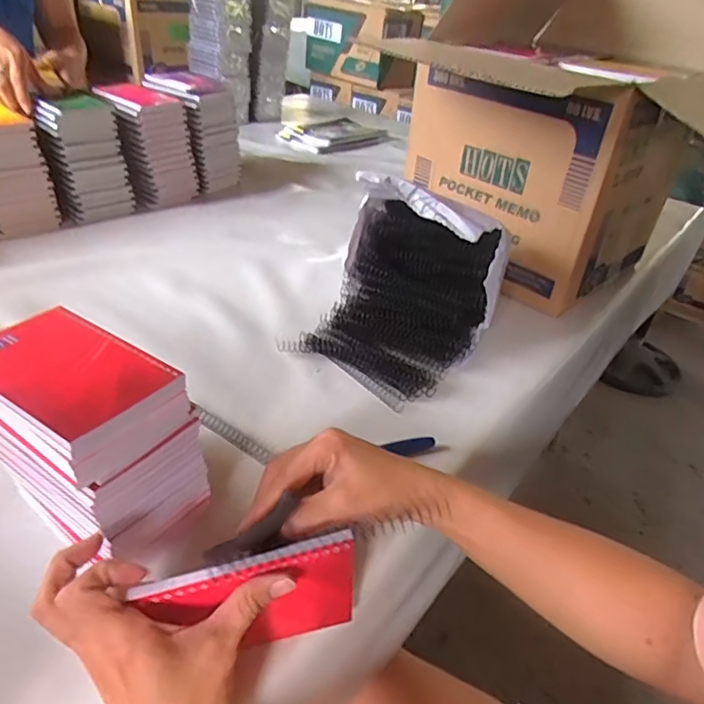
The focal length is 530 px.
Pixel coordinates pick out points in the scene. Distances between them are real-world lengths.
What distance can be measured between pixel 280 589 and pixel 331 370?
295 millimetres

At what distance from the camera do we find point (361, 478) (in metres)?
0.350

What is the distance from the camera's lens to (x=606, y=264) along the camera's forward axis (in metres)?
0.706

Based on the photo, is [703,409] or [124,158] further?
[703,409]

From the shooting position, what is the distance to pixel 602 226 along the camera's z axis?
25.04 inches

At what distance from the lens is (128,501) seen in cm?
34.7

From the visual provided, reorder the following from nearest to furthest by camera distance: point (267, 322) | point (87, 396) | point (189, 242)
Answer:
point (87, 396), point (267, 322), point (189, 242)

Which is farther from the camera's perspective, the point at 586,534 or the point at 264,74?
the point at 264,74

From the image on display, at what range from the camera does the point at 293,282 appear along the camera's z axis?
2.391 ft

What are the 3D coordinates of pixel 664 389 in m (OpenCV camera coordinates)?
(1.081, 0.130, 1.804)

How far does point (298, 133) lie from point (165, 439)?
1.002 meters

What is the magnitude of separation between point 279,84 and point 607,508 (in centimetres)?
141.9

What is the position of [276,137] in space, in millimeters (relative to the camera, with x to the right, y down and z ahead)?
(-174, -495, 1233)

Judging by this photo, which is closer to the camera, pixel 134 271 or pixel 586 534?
pixel 586 534

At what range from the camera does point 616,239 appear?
690mm

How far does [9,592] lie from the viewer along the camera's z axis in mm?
367

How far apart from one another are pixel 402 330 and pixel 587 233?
25.4 centimetres

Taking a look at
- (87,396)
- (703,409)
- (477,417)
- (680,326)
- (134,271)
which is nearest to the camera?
(87,396)

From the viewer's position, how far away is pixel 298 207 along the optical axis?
0.935m

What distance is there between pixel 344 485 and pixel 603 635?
0.191 meters

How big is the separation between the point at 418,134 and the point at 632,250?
353 millimetres

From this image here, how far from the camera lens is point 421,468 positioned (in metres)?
0.369

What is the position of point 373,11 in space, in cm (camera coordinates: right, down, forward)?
(7.7, -121.4, 187.7)
